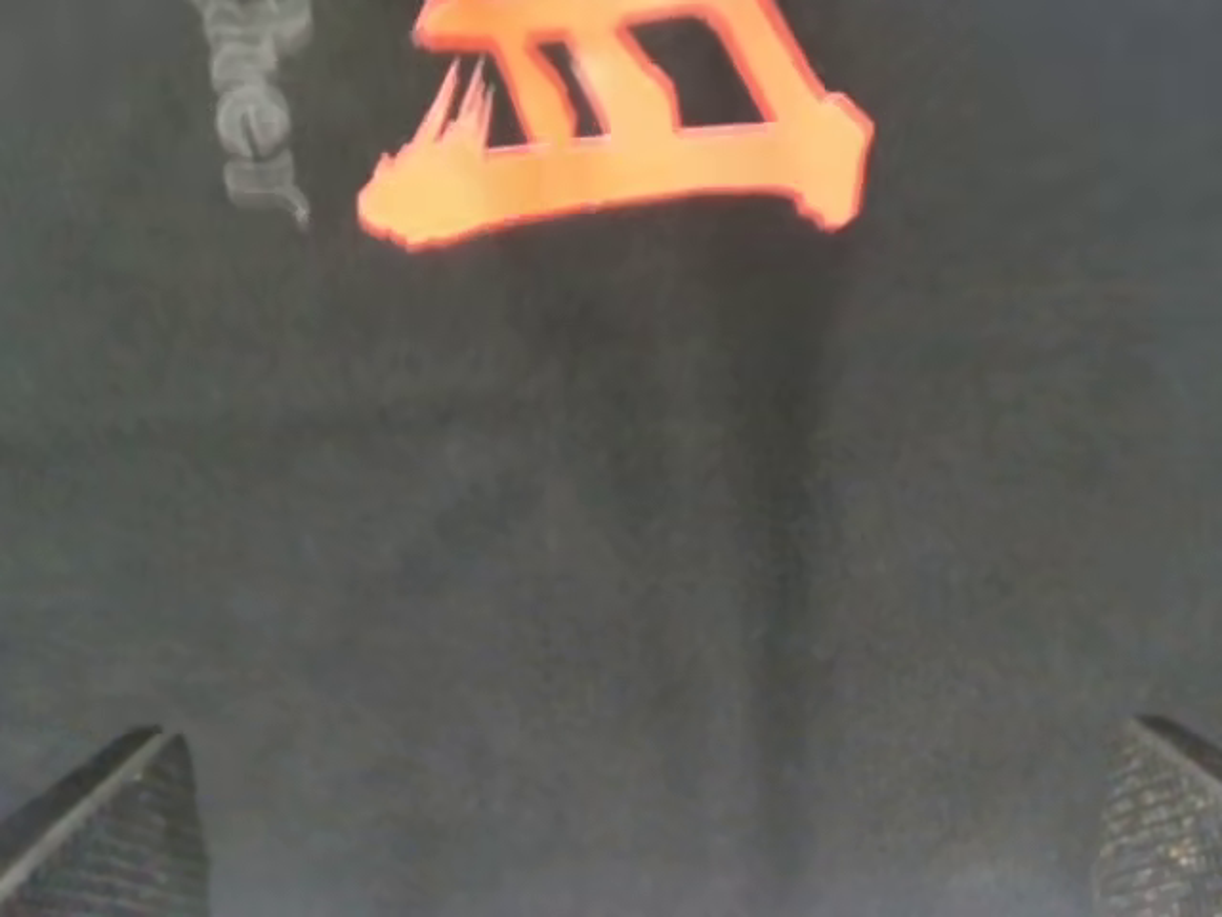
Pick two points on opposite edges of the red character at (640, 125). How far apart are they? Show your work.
True size ≈ 5.6 cm
Edge pixels: (421, 125), (871, 125)
Size in the image = 871 − 421 = 450 px
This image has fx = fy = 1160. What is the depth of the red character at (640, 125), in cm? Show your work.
Distance = focal length × true size ÷ size in the image = 1160 × 5.6 ÷ 450 = 14.4 cm
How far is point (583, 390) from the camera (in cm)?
15.5
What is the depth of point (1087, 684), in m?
0.157
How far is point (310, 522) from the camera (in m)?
0.165
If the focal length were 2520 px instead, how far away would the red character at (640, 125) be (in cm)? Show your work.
Distance = focal length × true size ÷ size in the image = 2520 × 5.6 ÷ 450 = 31.4 cm
